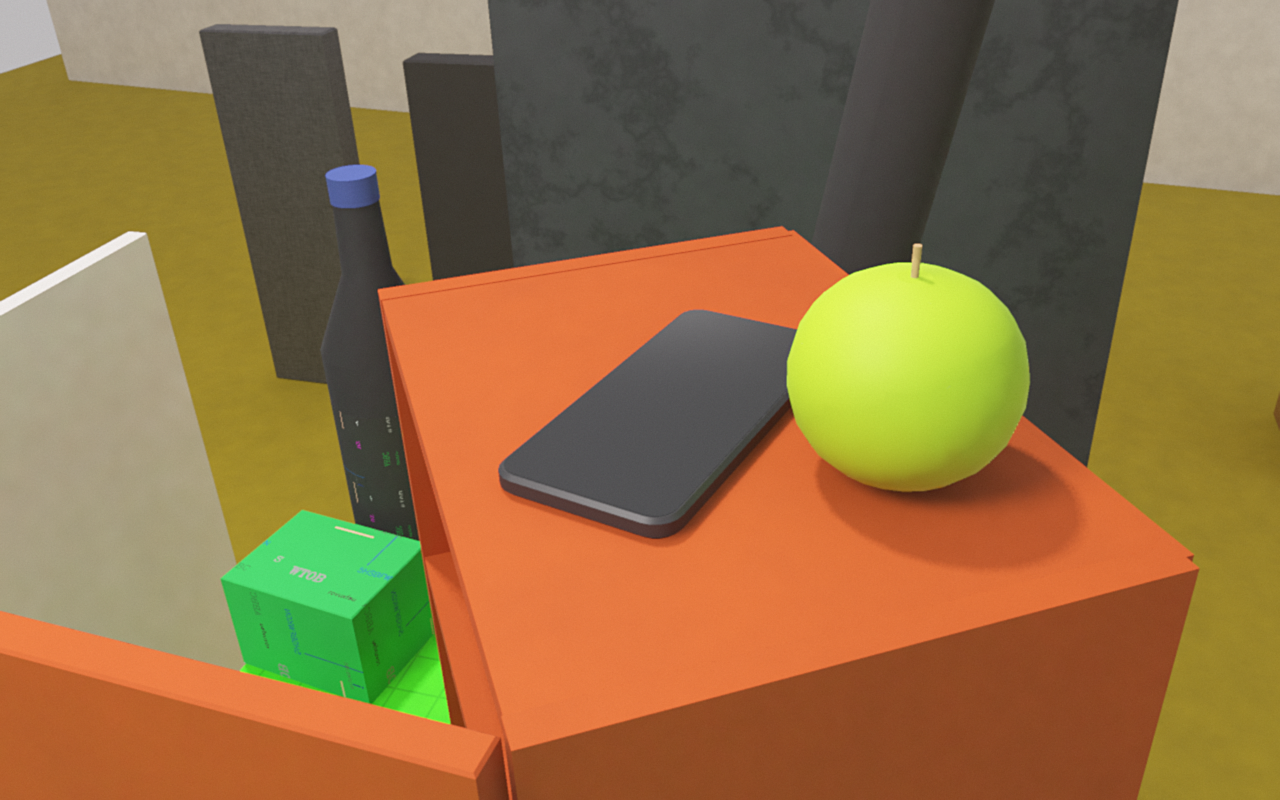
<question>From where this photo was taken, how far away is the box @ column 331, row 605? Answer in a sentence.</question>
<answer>From where the picture was taken, the box @ column 331, row 605 is about 68.0 centimeters away.</answer>
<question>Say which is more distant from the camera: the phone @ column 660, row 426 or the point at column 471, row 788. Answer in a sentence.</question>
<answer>Given the phone @ column 660, row 426 and the point at column 471, row 788, the farther one from the lens is the phone @ column 660, row 426.</answer>
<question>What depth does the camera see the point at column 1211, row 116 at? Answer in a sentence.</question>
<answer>Along the camera's viewing axis, the point at column 1211, row 116 is 347.7 centimeters out.</answer>
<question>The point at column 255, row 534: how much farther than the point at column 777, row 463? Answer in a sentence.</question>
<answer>Along the depth axis, the point at column 255, row 534 lies beyond the point at column 777, row 463 by 175.8 centimeters.</answer>
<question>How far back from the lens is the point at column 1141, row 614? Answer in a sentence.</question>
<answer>Looking through the camera, the point at column 1141, row 614 is about 32.5 centimeters away.</answer>
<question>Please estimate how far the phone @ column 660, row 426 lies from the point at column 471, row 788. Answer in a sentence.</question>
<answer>Measured in 3D, the distance from the phone @ column 660, row 426 to the point at column 471, row 788 is 15.2 centimeters.</answer>
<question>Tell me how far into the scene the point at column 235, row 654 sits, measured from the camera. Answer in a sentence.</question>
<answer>The point at column 235, row 654 is at a depth of 128.3 centimeters.</answer>
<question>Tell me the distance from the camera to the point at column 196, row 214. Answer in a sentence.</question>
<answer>From the look of it, the point at column 196, row 214 is 370.3 centimeters from the camera.</answer>
